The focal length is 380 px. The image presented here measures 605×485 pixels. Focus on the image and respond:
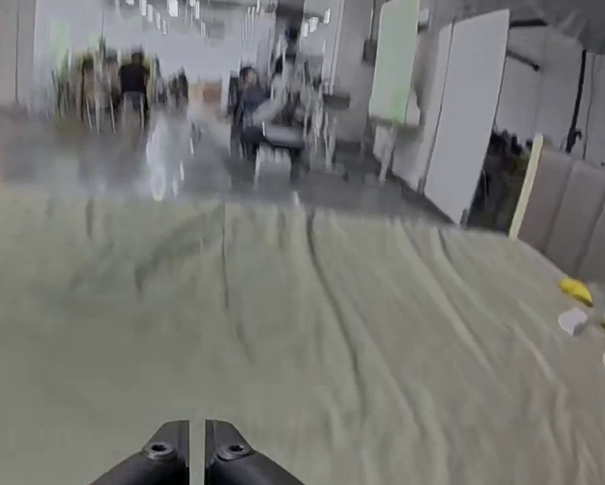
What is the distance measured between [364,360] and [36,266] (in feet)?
1.703

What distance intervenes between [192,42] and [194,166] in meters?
4.184

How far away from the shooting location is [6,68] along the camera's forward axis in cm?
487.1

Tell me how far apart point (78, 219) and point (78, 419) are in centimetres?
52.7

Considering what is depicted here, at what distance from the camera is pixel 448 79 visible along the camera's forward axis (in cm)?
342.3

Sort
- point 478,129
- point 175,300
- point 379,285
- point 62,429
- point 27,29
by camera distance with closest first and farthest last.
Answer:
point 62,429
point 175,300
point 379,285
point 478,129
point 27,29

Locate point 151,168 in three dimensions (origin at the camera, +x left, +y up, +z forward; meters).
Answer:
(1.286, 0.658, 3.109)

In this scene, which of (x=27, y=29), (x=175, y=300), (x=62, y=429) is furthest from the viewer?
(x=27, y=29)

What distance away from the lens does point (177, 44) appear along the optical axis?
242.92 inches

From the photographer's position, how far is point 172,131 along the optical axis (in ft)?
15.699

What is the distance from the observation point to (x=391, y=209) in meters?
3.191

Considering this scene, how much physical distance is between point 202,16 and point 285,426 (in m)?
7.353

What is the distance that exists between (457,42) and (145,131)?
150.35 inches

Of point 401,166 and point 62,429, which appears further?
point 401,166

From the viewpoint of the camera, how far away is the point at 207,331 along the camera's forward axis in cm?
47.7

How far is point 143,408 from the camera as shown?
33.3 cm

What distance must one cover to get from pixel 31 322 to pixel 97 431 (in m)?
0.197

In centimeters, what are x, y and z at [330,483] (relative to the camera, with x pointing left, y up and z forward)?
(-3.8, -22.0, 31.4)

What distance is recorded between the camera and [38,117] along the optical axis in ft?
15.441

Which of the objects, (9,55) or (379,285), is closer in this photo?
(379,285)

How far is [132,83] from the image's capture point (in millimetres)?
4912

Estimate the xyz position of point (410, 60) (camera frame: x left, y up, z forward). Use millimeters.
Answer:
(-1244, 1895, 3787)

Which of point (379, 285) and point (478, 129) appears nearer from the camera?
point (379, 285)
